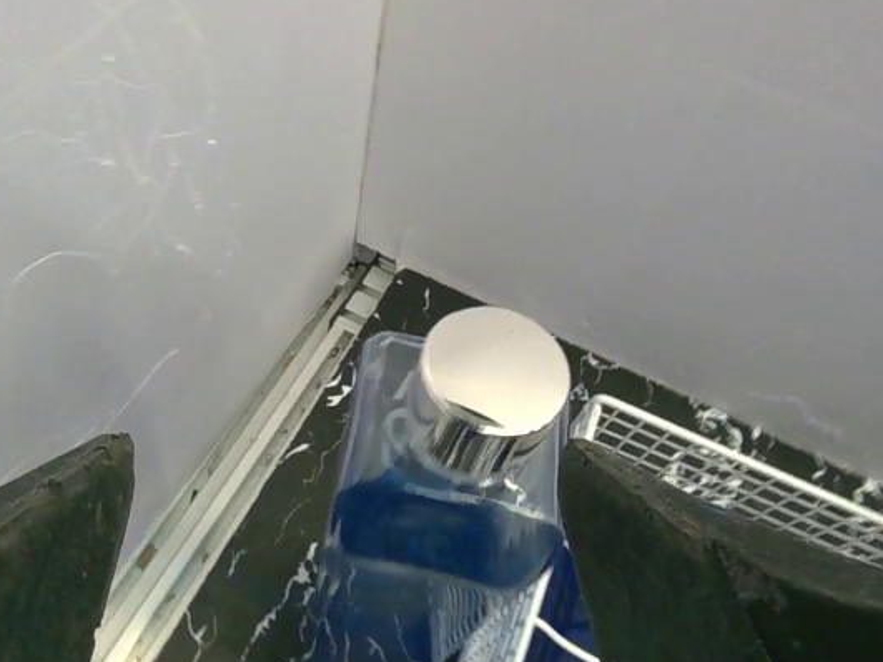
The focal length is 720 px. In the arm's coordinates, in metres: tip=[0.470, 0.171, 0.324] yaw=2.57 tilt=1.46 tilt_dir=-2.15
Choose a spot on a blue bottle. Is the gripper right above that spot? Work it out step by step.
Blue bottle: at (443, 538)
Where the gripper would land: (326, 541)
Offset right in the image: about 0.029 m
Offset up in the image: about -0.003 m
Image right, in the arm's axes = (cos(yaw), sin(yaw)) = (cos(2.57), sin(2.57)) = (-0.841, 0.541)
Image up, in the arm's axes = (-sin(yaw), cos(yaw)) = (-0.541, -0.841)
Move = offset right * image right + offset up * image up = 0.029 * (-0.841, 0.541) + (-0.003) * (-0.541, -0.841) = (-0.023, 0.018) m
Target = tip + move = (0.470, 0.171) + (-0.023, 0.018) = (0.447, 0.189) m
Distance to move = sqrt((-0.023)^2 + 0.018^2) = 0.029 m
Lined up (within 0.02 m)? 0.029 >= 0.02, so no
